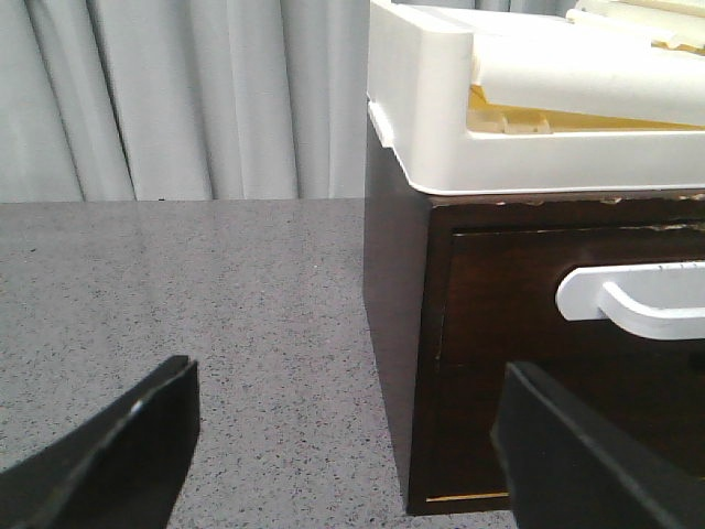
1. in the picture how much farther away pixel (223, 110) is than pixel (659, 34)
0.415 m
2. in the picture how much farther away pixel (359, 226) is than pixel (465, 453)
0.389 m
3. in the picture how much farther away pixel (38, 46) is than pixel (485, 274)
0.408 m
